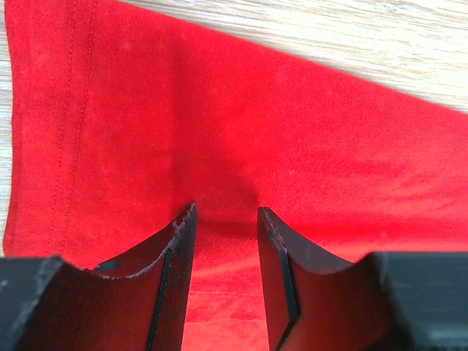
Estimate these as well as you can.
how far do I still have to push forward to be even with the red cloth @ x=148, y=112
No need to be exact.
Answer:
22 millimeters
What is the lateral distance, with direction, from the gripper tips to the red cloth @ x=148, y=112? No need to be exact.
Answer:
35 millimeters left
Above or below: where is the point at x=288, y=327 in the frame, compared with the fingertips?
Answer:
below
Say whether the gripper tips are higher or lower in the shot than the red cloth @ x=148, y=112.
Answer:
lower
